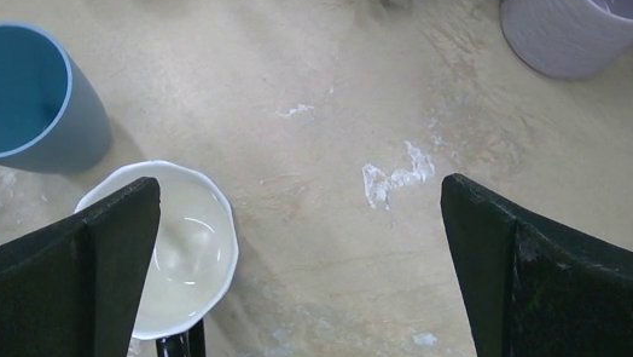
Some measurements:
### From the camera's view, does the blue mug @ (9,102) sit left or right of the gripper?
Left.

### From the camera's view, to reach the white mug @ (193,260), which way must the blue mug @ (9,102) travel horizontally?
Right.

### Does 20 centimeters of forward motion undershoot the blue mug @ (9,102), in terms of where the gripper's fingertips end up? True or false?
False.

